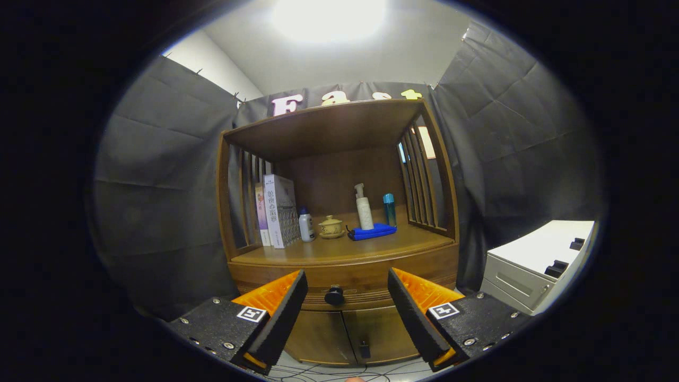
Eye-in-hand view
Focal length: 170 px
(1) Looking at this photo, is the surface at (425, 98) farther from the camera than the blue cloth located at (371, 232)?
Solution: Yes
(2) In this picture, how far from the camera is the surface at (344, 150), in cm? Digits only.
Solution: 67.6
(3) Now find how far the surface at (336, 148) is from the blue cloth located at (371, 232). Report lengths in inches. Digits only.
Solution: 15.0
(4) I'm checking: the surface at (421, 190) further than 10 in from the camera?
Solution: Yes
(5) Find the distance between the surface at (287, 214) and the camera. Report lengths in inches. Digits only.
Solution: 21.3
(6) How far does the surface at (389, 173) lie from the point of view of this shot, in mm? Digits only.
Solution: 681
